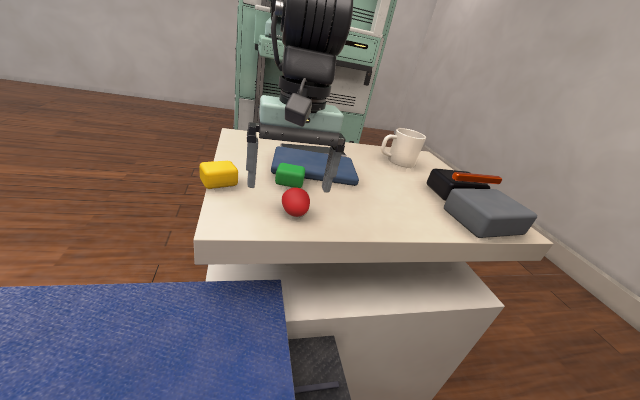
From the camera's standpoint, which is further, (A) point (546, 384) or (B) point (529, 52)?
(B) point (529, 52)

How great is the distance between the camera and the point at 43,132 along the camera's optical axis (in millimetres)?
2218

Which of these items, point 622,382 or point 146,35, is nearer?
point 622,382

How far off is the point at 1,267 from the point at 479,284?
5.871 ft

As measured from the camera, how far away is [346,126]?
123.5cm

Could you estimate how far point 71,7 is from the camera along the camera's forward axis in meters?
2.895

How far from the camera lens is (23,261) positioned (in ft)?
3.944

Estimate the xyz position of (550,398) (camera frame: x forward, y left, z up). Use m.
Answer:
(1.121, -0.922, -0.794)

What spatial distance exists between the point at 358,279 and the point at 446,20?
3.715 meters

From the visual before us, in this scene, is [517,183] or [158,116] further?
[158,116]

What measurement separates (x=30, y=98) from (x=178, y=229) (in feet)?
8.739

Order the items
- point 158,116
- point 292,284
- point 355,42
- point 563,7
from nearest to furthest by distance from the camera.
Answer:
1. point 292,284
2. point 355,42
3. point 563,7
4. point 158,116

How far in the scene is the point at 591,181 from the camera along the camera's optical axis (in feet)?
6.008

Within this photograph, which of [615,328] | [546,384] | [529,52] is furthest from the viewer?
[529,52]

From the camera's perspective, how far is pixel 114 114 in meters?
2.818

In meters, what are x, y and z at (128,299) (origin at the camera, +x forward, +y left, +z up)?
(0.474, 0.324, -0.168)

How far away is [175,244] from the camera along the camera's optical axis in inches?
57.24

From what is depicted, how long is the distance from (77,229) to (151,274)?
52.0cm

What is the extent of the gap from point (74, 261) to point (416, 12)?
4245 millimetres

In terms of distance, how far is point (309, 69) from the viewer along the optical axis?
34.0 centimetres

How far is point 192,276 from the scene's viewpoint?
130.1 centimetres

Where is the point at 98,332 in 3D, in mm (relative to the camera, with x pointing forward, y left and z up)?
(420, 332, -198)

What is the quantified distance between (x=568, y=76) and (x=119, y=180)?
318.6 cm
